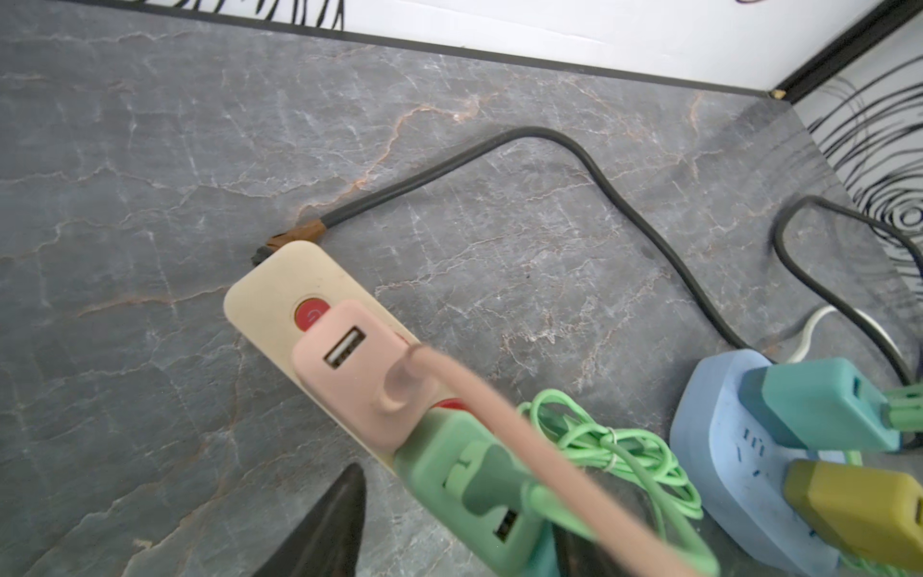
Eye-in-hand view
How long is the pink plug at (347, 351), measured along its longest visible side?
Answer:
4.0 cm
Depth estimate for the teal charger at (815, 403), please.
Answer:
16.3 cm
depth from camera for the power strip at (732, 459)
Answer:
17.9 cm
